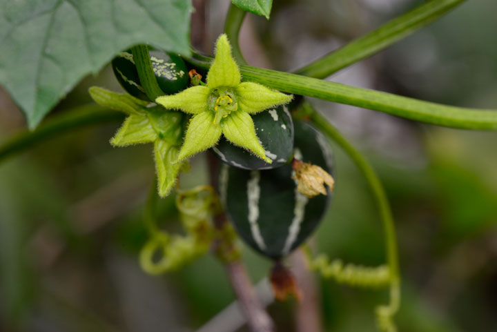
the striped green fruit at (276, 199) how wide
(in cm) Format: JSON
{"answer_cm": 1.9}
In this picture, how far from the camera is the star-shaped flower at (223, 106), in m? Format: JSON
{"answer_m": 0.116}
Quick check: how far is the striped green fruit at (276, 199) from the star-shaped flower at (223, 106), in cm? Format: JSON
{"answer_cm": 2.4}
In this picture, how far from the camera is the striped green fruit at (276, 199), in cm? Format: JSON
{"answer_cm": 13.2}
